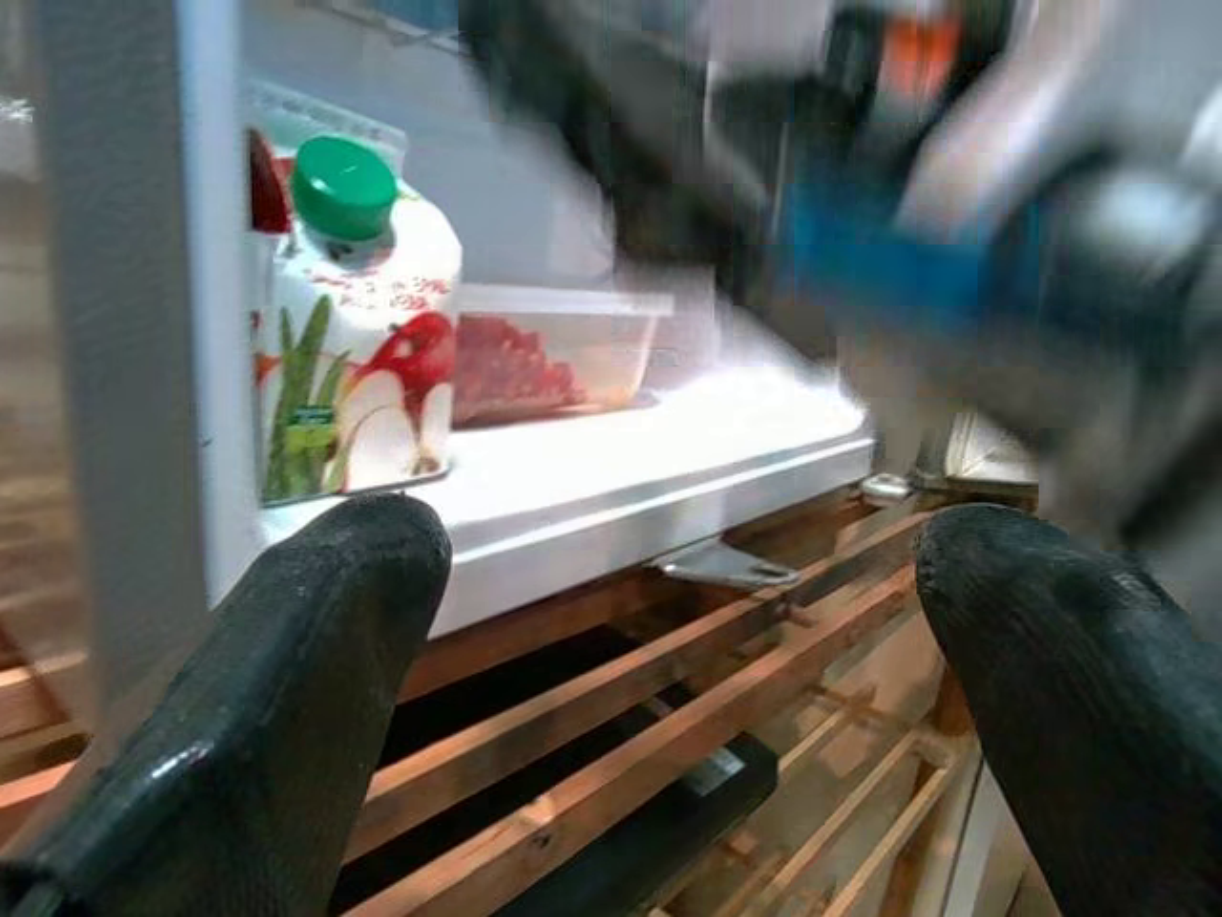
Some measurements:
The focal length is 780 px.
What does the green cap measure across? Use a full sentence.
The width of the green cap is 0.027 m.
